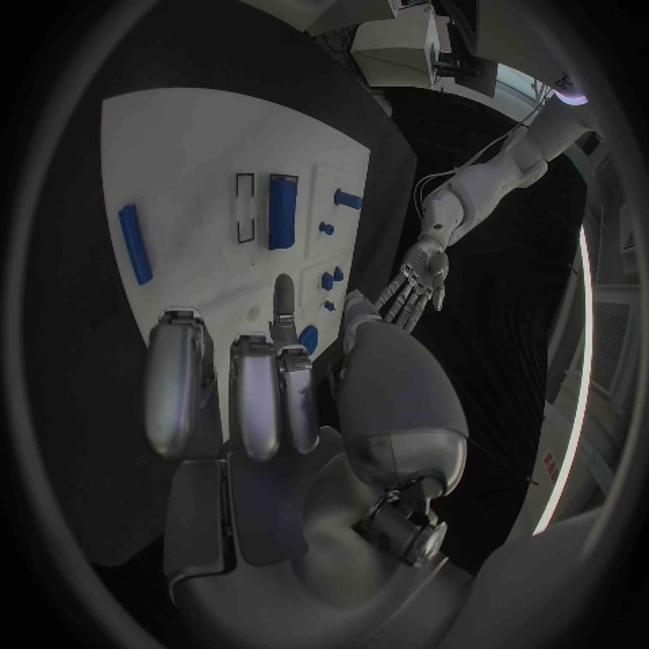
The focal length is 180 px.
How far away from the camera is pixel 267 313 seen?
0.795ft

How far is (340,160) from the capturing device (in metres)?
0.24

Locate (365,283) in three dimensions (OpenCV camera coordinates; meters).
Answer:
(0.133, -0.094, 0.514)

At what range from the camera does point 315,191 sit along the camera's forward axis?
8.80 inches

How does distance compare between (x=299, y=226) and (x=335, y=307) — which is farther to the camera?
(x=335, y=307)

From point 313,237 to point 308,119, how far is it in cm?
13.3

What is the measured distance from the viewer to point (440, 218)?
1.036 ft

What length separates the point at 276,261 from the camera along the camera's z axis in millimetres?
229

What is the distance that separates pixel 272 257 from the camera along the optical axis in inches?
8.70

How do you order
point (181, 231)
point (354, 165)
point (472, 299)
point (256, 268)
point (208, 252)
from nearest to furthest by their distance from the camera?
point (181, 231), point (208, 252), point (256, 268), point (354, 165), point (472, 299)

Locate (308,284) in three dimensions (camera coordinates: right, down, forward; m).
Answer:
(-0.019, -0.053, 0.303)

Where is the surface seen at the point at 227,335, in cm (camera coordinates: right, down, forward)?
(-10.9, 1.2, 19.8)

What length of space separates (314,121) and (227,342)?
0.814ft

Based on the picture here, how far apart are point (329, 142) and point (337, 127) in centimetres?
2.9

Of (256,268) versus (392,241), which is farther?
(392,241)

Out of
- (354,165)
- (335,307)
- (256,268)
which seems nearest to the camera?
(256,268)

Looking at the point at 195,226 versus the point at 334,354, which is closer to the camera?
the point at 195,226

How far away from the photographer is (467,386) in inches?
27.82

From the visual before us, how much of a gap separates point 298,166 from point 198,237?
5.28 inches

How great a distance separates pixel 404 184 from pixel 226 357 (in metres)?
0.62

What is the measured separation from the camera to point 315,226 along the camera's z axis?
25.4 centimetres

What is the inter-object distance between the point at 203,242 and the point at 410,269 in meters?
0.37

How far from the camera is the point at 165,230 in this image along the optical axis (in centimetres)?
11.1
